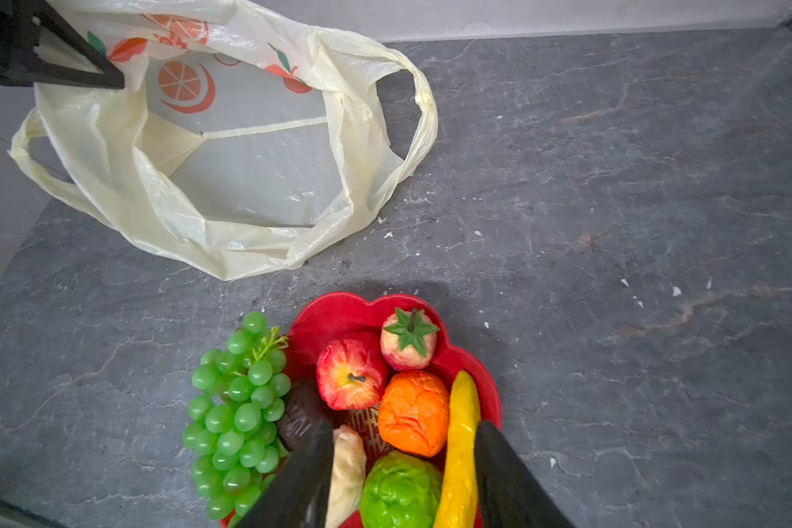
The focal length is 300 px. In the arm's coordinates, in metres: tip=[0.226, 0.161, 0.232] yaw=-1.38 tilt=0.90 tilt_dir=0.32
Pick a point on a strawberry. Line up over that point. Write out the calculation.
Strawberry: pixel (409, 340)
Going straight down, the gripper lands at: (432, 414)
Offset right in the image: about -0.016 m
Offset up in the image: about 0.053 m
Image right, in the arm's axes = (cos(yaw), sin(yaw)) = (cos(-1.38), sin(-1.38)) = (0.190, -0.982)
Image up, in the arm's axes = (-sin(yaw), cos(yaw)) = (0.982, 0.190)
Move = offset right * image right + offset up * image up = -0.016 * (0.190, -0.982) + 0.053 * (0.982, 0.190) = (0.049, 0.026) m
New position = tip + move = (0.226, 0.161) + (0.049, 0.026) = (0.275, 0.187) m
Length of the move = sqrt(0.049^2 + 0.026^2) = 0.055 m
Already lined up (within 0.02 m)? 0.055 >= 0.02, so no
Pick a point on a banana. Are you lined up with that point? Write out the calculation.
Banana: pixel (461, 439)
Going straight down, the gripper lands at: (432, 414)
Offset right in the image: about 0.021 m
Offset up in the image: about -0.016 m
Image right, in the arm's axes = (cos(yaw), sin(yaw)) = (cos(-1.38), sin(-1.38)) = (0.190, -0.982)
Image up, in the arm's axes = (-sin(yaw), cos(yaw)) = (0.982, 0.190)
Move = offset right * image right + offset up * image up = 0.021 * (0.190, -0.982) + (-0.016) * (0.982, 0.190) = (-0.012, -0.024) m
New position = tip + move = (0.226, 0.161) + (-0.012, -0.024) = (0.214, 0.137) m
Length of the move = sqrt((-0.012)^2 + (-0.024)^2) = 0.027 m
Lined up (within 0.02 m)? 0.027 >= 0.02, so no
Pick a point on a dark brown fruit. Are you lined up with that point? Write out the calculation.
Dark brown fruit: pixel (299, 420)
Going straight down, the gripper lands at: (432, 414)
Offset right in the image: about -0.116 m
Offset up in the image: about -0.004 m
Image right, in the arm's axes = (cos(yaw), sin(yaw)) = (cos(-1.38), sin(-1.38)) = (0.190, -0.982)
Image up, in the arm's axes = (-sin(yaw), cos(yaw)) = (0.982, 0.190)
Move = offset right * image right + offset up * image up = -0.116 * (0.190, -0.982) + (-0.004) * (0.982, 0.190) = (-0.026, 0.113) m
New position = tip + move = (0.226, 0.161) + (-0.026, 0.113) = (0.200, 0.274) m
Length of the move = sqrt((-0.026)^2 + 0.113^2) = 0.116 m
Lined up (within 0.02 m)? 0.116 >= 0.02, so no
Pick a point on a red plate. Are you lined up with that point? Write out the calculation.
Red plate: pixel (329, 315)
Going straight down, the gripper lands at: (432, 414)
Offset right in the image: about -0.108 m
Offset up in the image: about 0.089 m
Image right, in the arm's axes = (cos(yaw), sin(yaw)) = (cos(-1.38), sin(-1.38)) = (0.190, -0.982)
Image up, in the arm's axes = (-sin(yaw), cos(yaw)) = (0.982, 0.190)
Move = offset right * image right + offset up * image up = -0.108 * (0.190, -0.982) + 0.089 * (0.982, 0.190) = (0.067, 0.123) m
New position = tip + move = (0.226, 0.161) + (0.067, 0.123) = (0.293, 0.284) m
Length of the move = sqrt(0.067^2 + 0.123^2) = 0.140 m
Lined up (within 0.02 m)? 0.140 >= 0.02, so no
